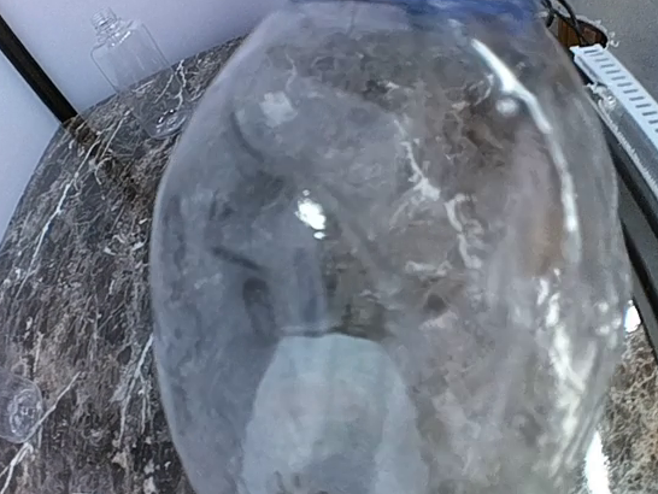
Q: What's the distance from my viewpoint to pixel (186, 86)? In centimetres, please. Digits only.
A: 53.3
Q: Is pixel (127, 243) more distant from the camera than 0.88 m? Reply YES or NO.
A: NO
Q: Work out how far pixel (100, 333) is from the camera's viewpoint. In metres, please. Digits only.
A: 0.320
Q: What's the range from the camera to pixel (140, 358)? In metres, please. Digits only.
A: 0.293
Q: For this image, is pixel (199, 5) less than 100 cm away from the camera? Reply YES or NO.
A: YES
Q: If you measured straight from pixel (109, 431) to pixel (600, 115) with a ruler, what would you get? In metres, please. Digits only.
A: 0.472
